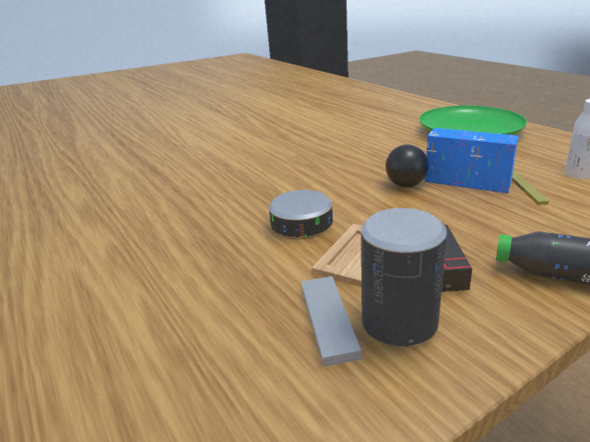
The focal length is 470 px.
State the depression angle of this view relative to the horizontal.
Approximately 28 degrees.
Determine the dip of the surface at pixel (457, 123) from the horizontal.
Approximately 1 degree.
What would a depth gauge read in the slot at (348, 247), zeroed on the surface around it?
Approximately 0.5 cm.
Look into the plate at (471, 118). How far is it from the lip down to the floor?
Approximately 2.4 cm.
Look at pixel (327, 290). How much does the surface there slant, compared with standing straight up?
Approximately 90 degrees.
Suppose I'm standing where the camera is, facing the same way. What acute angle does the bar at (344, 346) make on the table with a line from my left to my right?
Approximately 81 degrees.
